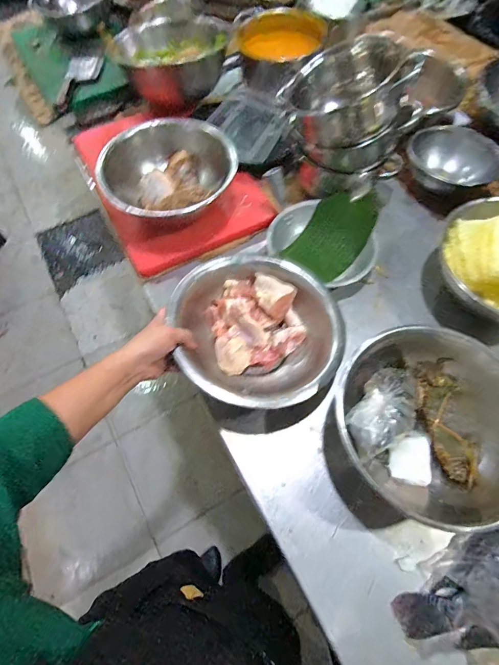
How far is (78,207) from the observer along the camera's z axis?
6.265 ft

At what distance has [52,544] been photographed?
1.23 metres

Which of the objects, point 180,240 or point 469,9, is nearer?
point 180,240

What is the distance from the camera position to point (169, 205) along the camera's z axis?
61.4 centimetres

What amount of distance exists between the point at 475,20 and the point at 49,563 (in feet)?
10.16

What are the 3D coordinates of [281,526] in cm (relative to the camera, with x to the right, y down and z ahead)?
(4.5, 27.2, 48.7)

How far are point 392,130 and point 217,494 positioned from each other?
1225 mm

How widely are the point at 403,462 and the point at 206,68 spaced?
888 mm

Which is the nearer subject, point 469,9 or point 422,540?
point 422,540

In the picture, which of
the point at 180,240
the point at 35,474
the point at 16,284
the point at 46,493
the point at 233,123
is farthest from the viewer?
the point at 16,284

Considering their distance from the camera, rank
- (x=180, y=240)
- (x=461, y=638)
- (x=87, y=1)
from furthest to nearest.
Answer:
1. (x=87, y=1)
2. (x=180, y=240)
3. (x=461, y=638)

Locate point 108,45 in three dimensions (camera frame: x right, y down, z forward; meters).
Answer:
(-0.329, -0.670, 0.809)

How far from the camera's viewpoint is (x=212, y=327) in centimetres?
58.2

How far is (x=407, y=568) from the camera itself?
1.524 ft

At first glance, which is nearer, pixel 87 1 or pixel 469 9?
pixel 87 1

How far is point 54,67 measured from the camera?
3.381 ft

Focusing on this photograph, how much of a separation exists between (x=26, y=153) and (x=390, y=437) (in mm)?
2608

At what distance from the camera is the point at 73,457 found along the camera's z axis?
1.34 metres

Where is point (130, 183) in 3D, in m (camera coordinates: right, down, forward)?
(-0.238, -0.299, 0.693)

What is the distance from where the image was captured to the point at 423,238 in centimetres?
70.0

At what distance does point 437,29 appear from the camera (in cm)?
109.6

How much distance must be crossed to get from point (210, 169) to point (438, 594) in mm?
811

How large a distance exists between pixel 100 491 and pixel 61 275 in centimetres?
107.1
